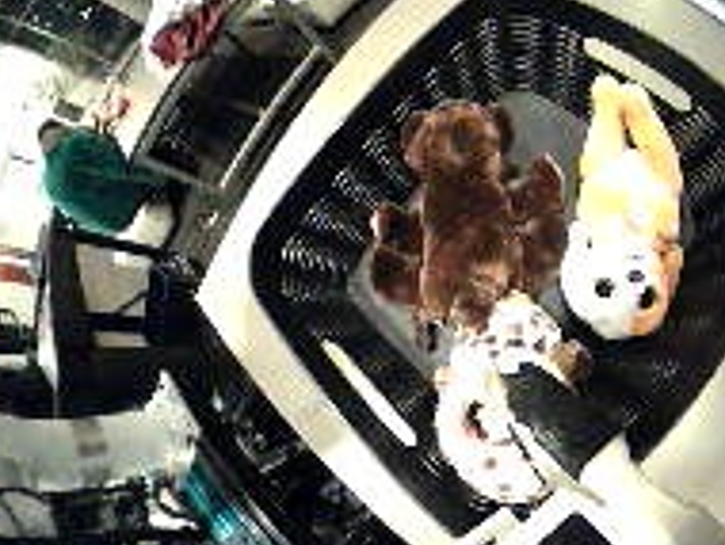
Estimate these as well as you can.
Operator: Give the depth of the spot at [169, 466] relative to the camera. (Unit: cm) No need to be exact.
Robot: 33 centimeters
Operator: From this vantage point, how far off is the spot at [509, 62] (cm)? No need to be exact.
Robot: 25 centimeters
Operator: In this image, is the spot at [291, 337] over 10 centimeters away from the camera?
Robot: Yes
